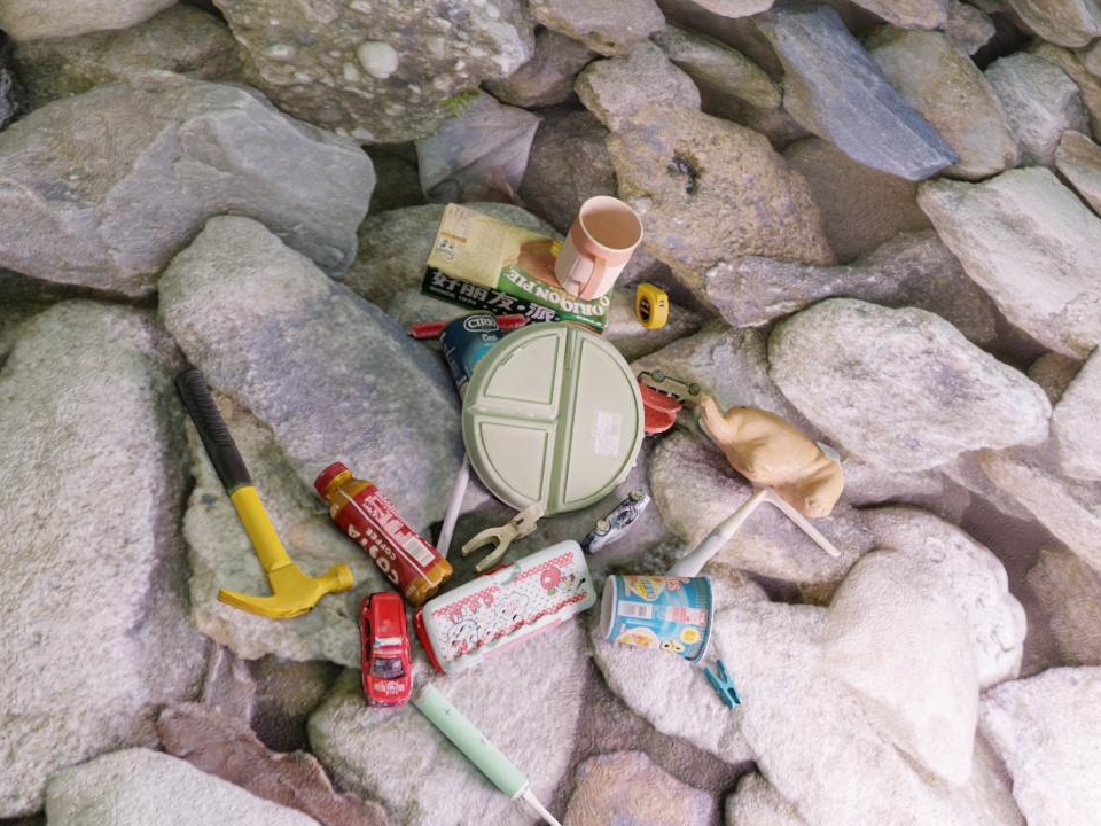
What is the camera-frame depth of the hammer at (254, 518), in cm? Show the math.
Opposite edges: (179, 374), (342, 591)
Physical size across the view ~ 28.8 cm
Size in the image = sqrt((342 - 179)**2 + (591 - 374)**2) = 271 px
Focal length ~ 1050 px
Depth = focal length * physical size / size in the image = 1050 * 28.8 / 271 = 111.6 cm
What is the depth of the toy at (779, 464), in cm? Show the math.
Opposite edges: (698, 407), (841, 493)
Physical size across the view ~ 20.9 cm
Size in the image = sqrt((841 - 698)**2 + (493 - 407)**2) = 167 px
Depth = focal length * physical size / size in the image = 1050 * 20.9 / 167 = 131.4 cm
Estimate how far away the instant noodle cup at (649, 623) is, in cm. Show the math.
Opposite edges: (599, 618), (711, 618)
Physical size across the view ~ 12.4 cm
Size in the image = 711 - 599 = 112 px
Depth = focal length * physical size / size in the image = 1050 * 12.4 / 112 = 116.2 cm
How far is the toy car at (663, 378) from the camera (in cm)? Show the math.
Opposite edges: (637, 374), (697, 396)
Physical size across the view ~ 8.3 cm
Size in the image = sqrt((697 - 637)**2 + (396 - 374)**2) = 64 px
Depth = focal length * physical size / size in the image = 1050 * 8.3 / 64 = 136.2 cm
